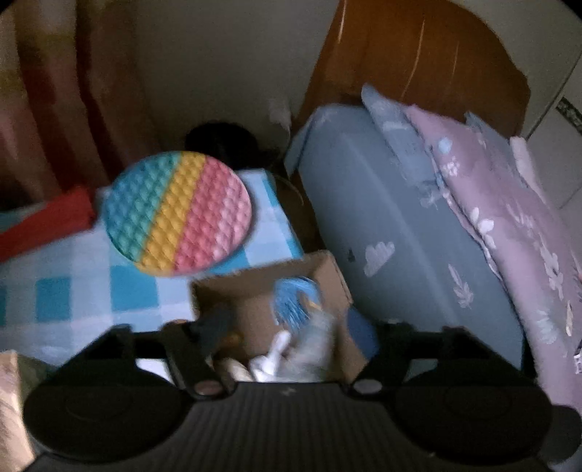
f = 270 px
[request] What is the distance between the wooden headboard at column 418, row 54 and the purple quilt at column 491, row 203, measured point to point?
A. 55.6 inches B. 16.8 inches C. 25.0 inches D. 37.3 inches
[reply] C. 25.0 inches
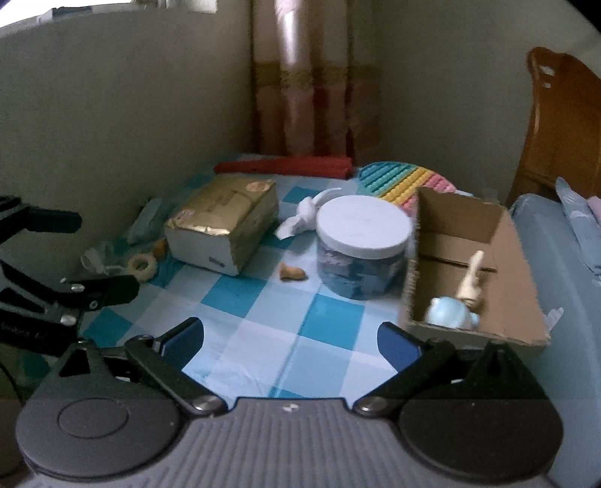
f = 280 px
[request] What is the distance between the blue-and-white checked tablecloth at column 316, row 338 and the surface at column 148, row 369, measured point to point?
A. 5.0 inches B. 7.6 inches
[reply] B. 7.6 inches
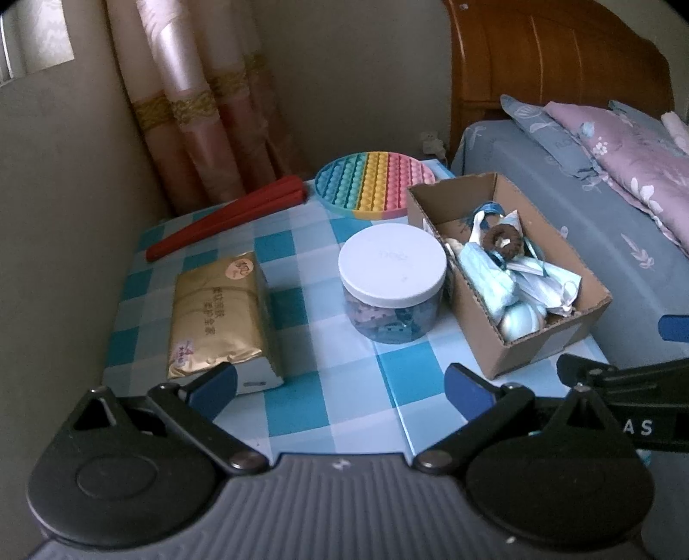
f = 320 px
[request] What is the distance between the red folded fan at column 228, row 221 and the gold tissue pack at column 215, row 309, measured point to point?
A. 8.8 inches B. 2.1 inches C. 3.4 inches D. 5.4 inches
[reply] A. 8.8 inches
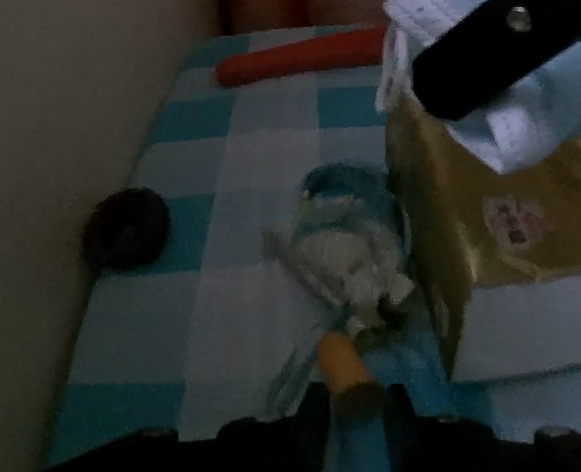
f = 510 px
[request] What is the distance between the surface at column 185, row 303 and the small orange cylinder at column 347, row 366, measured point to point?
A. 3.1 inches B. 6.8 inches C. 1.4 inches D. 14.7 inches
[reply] A. 3.1 inches
